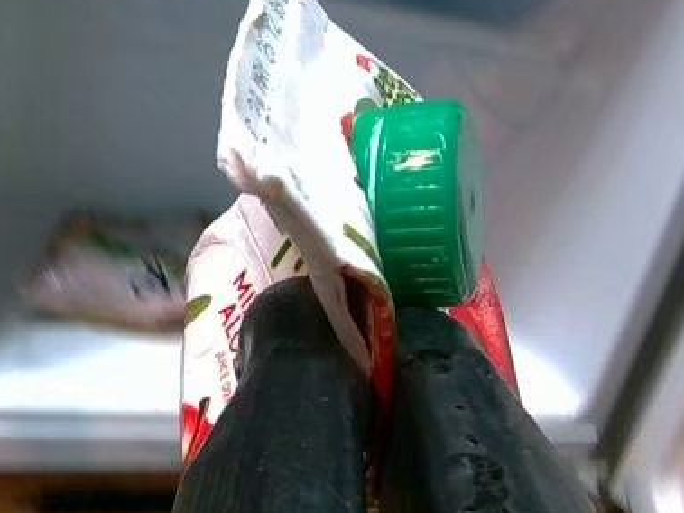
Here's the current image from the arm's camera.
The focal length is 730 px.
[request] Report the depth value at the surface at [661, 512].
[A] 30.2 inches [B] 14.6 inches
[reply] B
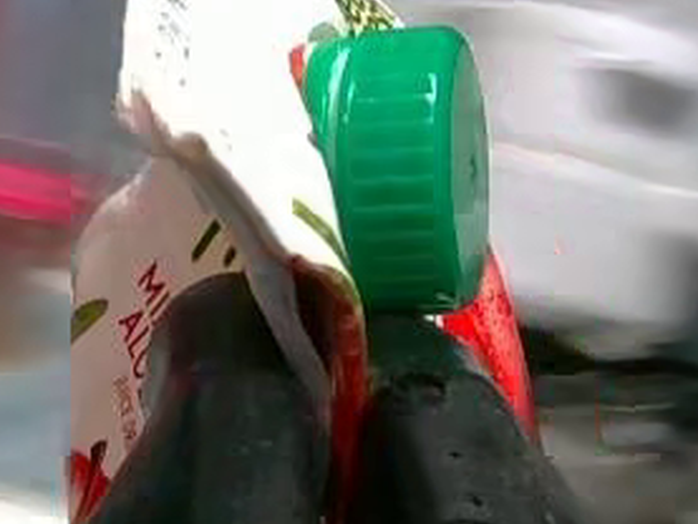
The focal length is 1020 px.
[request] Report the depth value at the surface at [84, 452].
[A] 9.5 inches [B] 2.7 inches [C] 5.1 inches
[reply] C
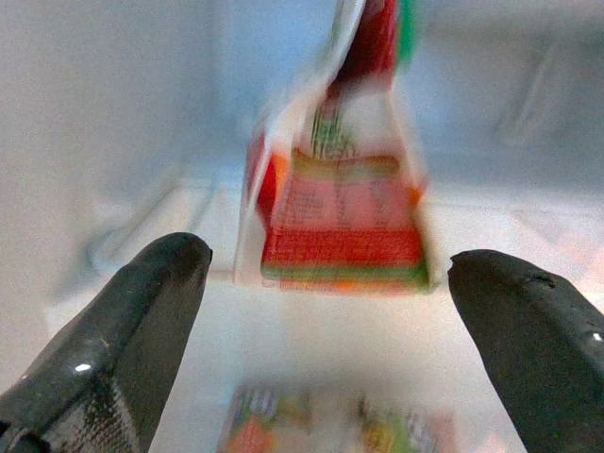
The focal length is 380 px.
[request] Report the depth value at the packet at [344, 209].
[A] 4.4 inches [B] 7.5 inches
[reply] A
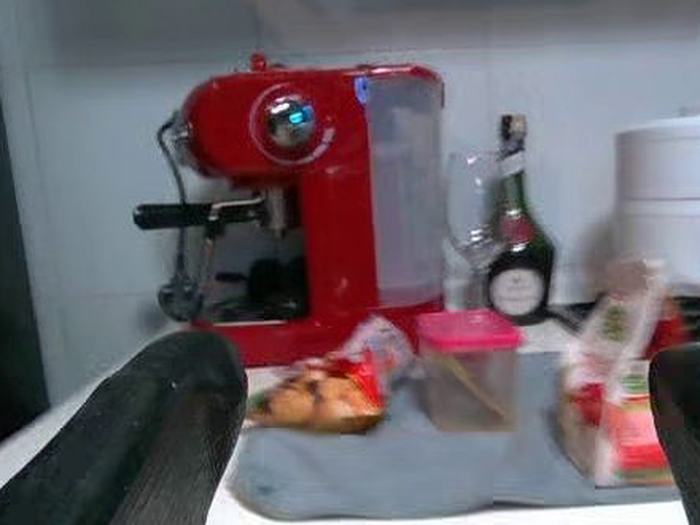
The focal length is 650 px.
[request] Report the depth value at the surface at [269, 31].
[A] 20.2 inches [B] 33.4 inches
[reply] B
